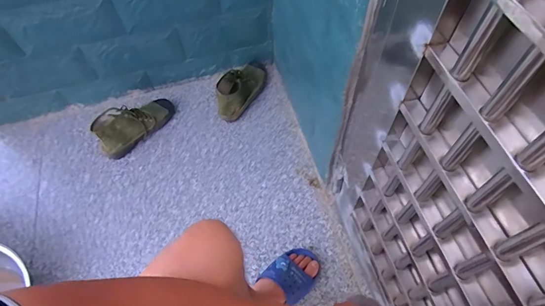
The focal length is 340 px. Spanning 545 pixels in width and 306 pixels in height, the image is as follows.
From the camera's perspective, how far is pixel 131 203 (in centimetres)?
96.1

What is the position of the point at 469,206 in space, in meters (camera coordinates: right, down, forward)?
(0.220, 0.059, 0.379)

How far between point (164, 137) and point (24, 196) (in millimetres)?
417

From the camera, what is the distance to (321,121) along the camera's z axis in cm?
82.9

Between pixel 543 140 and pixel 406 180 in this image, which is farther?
pixel 406 180

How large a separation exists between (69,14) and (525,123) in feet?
3.352

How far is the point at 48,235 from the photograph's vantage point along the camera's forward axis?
91.5 cm

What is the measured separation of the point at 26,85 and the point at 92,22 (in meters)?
0.303

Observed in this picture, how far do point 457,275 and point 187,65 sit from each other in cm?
99.7

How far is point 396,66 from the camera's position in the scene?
44.6 centimetres

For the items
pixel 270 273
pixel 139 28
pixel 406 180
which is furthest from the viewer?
pixel 139 28

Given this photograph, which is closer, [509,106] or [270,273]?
[509,106]

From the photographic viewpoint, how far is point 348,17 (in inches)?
21.46

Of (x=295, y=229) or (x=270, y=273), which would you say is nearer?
(x=270, y=273)

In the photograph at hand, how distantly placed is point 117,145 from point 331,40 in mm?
704

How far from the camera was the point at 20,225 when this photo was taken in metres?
0.923

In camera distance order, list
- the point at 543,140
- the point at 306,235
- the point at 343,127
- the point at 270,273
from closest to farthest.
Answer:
the point at 543,140
the point at 343,127
the point at 270,273
the point at 306,235

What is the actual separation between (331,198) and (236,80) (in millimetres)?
479

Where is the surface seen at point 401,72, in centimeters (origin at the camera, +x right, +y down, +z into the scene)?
(16.6, -10.4, 43.7)

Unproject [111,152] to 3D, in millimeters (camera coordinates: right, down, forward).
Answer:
(-480, -1, 1017)

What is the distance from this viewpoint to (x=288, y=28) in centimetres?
94.7

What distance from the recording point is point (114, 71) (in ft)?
3.580

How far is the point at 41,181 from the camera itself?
3.238 feet
